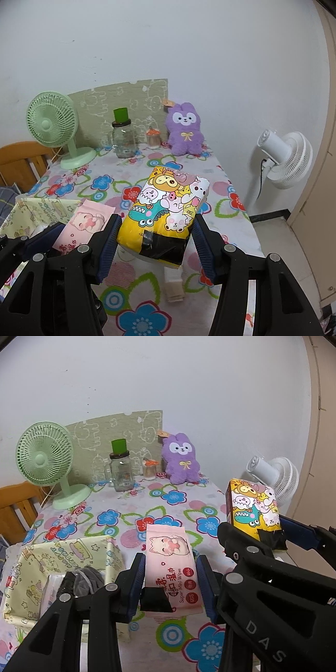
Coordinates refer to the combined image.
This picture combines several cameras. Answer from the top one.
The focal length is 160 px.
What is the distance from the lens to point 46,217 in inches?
10.77

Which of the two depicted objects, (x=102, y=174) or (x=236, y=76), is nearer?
(x=102, y=174)

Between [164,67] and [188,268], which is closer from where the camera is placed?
[188,268]

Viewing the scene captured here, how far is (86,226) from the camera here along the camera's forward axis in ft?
0.411

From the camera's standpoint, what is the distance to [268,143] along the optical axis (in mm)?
567

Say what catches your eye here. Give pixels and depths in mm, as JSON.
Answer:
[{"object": "yellow tissue pack", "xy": [164, 206], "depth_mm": 112}]

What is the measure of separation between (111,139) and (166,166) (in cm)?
33.1

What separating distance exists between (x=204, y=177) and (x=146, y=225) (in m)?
0.390

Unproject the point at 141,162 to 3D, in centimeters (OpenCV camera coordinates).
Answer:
(-9.4, -1.9, 56.0)

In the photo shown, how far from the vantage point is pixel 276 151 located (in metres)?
0.571

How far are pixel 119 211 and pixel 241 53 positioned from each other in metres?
0.774

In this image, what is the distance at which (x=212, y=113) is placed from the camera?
66.4 centimetres

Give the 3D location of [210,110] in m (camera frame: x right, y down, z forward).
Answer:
(0.188, -0.253, 0.658)

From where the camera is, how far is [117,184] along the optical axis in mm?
455

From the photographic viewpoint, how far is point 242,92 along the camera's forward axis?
0.613 metres

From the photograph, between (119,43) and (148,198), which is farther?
(119,43)

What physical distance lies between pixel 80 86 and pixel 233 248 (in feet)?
2.463

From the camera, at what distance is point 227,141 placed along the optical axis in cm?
73.7
